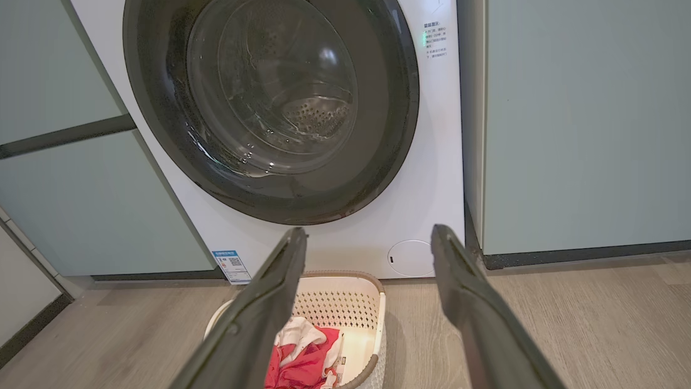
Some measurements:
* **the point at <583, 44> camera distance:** 399 mm.
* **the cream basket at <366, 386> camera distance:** 408 mm.
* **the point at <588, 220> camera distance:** 551 mm.
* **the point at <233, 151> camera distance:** 603 mm.
